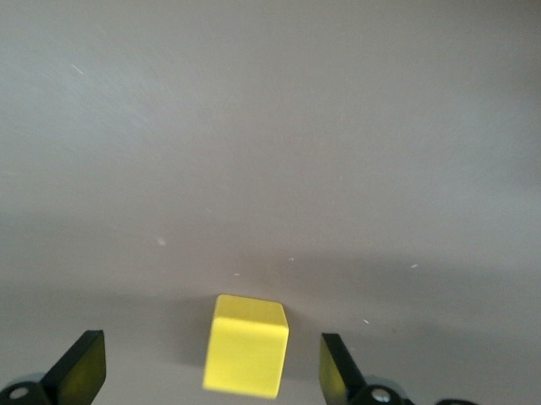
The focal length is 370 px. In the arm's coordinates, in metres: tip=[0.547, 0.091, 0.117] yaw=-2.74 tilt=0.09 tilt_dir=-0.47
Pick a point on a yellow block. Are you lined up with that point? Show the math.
Yellow block: pixel (246, 344)
Spot straight below the gripper: (233, 278)
Error right in the picture ≈ 0.010 m
Error up in the picture ≈ -0.033 m
Picture right, in the arm's axes = (cos(yaw), sin(yaw)) = (cos(-2.74), sin(-2.74)) = (-0.920, -0.391)
Picture up, in the arm's axes = (-sin(yaw), cos(yaw)) = (0.391, -0.920)
Move = error right * picture right + error up * picture up = 0.010 * (-0.920, -0.391) + (-0.033) * (0.391, -0.920) = (-0.022, 0.026) m
Goal = tip + move = (0.547, 0.091) + (-0.022, 0.026) = (0.525, 0.117) m
Length of the move = sqrt((-0.022)^2 + 0.026^2) = 0.034 m
Lined up (within 0.02 m)? 0.034 >= 0.02, so no
